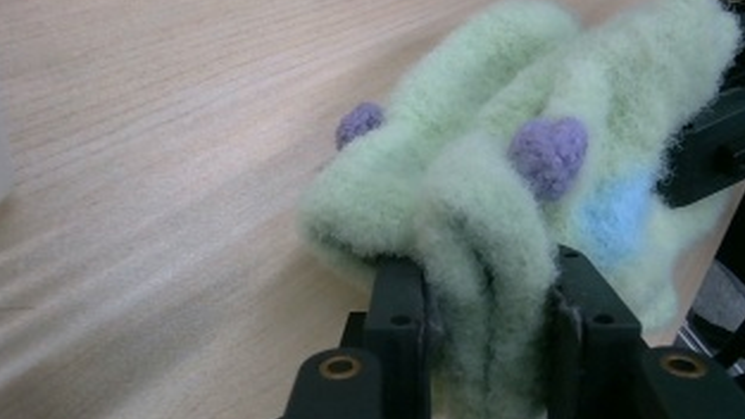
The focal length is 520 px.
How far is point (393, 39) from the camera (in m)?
0.17
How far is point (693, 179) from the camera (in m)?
0.12
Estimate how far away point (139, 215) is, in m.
0.11
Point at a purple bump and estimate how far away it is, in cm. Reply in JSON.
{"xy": [548, 146], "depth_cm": 8.5}
